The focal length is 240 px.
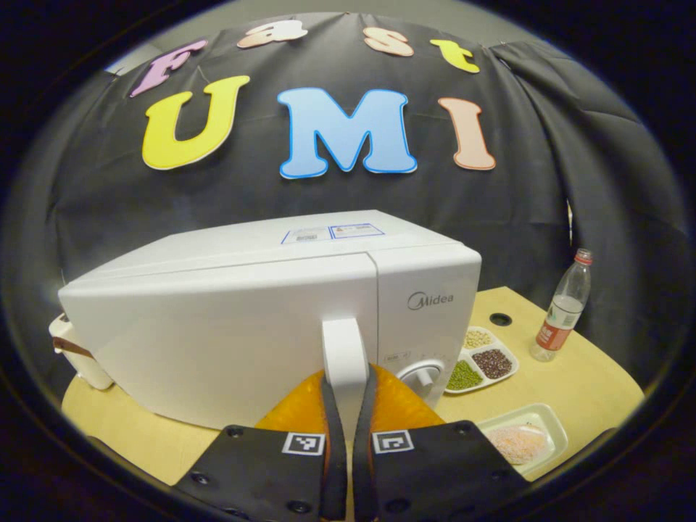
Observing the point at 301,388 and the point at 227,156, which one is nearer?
the point at 301,388

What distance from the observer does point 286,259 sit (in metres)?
0.141

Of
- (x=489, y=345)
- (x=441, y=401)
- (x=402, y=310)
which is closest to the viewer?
(x=402, y=310)

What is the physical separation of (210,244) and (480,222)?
686 millimetres

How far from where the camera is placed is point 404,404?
0.086 m

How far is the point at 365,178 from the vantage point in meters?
0.551

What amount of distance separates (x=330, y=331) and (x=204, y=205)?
528 mm

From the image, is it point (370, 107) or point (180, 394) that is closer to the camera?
point (180, 394)

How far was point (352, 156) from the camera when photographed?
0.529 m

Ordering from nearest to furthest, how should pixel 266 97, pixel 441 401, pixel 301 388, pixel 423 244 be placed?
pixel 301 388
pixel 423 244
pixel 441 401
pixel 266 97

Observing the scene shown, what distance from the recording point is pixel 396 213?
58.7 centimetres

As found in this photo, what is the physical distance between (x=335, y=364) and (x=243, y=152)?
0.576 m

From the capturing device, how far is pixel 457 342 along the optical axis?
0.158 metres

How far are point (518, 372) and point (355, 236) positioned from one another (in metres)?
0.388

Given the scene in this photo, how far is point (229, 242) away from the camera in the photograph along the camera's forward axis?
205 millimetres

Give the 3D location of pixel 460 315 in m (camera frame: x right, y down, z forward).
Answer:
(0.080, 0.044, 0.147)

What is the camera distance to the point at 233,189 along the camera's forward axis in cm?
48.9

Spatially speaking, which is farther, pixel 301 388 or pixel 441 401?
pixel 441 401

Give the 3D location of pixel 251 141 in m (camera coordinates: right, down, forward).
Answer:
(-0.240, -0.342, 0.471)

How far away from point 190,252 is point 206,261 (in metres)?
0.051

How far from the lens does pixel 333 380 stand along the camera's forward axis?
0.107 metres

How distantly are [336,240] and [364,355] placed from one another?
4.09 inches

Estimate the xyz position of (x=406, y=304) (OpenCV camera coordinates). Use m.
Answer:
(0.036, 0.030, 0.136)
